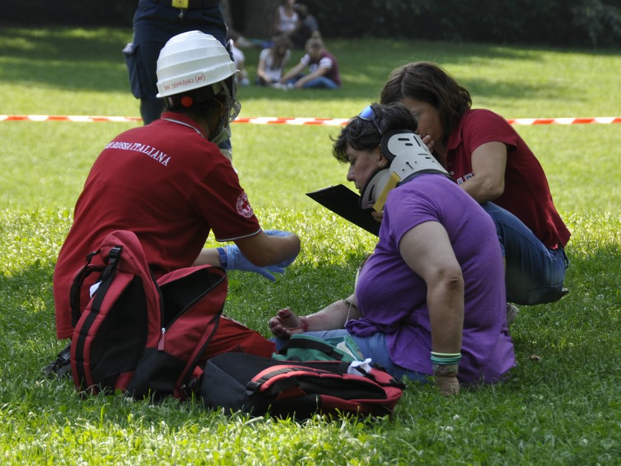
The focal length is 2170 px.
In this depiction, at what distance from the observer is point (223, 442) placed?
7698 mm

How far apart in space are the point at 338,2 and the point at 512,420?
57878 millimetres

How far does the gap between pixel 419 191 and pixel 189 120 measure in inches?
46.7

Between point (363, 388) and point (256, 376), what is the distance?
1.36ft

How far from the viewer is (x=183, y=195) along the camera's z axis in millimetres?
9103

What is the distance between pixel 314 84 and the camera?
42757 mm

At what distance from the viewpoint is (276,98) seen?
3944 cm

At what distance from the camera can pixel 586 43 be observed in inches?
2575

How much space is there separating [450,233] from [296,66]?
36639 mm

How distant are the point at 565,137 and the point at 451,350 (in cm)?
2298

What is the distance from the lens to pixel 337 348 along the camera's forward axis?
9.23 m

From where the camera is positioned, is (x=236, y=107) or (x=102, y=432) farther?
(x=236, y=107)

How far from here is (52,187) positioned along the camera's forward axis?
2222 cm

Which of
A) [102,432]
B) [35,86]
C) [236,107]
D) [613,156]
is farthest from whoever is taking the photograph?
[35,86]

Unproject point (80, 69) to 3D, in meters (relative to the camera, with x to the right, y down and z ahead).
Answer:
(-5.04, -3.59, 47.63)

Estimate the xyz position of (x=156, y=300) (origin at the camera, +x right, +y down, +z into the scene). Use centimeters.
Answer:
(-61, 27, 861)

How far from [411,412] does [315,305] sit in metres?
4.20

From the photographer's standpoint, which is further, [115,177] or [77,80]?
[77,80]

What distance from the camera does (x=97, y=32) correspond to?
204ft

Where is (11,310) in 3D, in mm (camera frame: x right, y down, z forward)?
(-1735, 449, 12608)

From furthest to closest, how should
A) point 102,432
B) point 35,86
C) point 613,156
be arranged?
point 35,86 > point 613,156 > point 102,432

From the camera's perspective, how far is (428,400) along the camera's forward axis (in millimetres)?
8619

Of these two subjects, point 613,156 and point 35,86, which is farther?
point 35,86
